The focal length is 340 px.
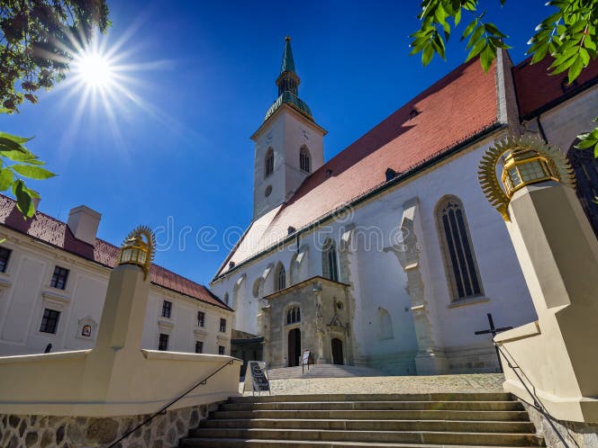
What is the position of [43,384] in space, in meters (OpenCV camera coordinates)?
(-4.10, 2.58, 5.23)

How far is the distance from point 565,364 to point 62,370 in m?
6.63

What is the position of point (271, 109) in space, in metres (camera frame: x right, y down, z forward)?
(-3.37, -13.79, 40.42)

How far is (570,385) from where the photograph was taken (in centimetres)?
330

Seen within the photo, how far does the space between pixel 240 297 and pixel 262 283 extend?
3678mm

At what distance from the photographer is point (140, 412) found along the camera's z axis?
500cm

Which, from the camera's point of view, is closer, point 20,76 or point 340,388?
point 20,76

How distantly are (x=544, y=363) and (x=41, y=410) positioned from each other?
6894mm

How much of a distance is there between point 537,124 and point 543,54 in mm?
17203

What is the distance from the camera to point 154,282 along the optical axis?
63.2 ft

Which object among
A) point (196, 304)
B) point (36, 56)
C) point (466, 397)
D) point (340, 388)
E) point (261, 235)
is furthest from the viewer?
point (261, 235)

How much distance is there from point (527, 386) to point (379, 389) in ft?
14.6

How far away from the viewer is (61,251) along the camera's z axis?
14.9 metres

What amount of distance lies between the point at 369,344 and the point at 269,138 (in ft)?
88.9

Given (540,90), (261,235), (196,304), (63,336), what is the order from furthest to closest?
1. (261,235)
2. (196,304)
3. (540,90)
4. (63,336)

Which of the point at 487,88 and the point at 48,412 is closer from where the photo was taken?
the point at 48,412

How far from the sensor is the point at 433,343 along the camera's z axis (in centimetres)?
1434

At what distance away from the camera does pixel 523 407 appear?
5.15 metres

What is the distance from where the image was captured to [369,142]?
86.2ft

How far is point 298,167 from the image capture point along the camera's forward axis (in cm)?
3562

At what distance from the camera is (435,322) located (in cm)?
1477

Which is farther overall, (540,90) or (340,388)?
(540,90)

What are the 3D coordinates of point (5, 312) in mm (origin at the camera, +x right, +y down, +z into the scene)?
(-11447, 3466, 12659)
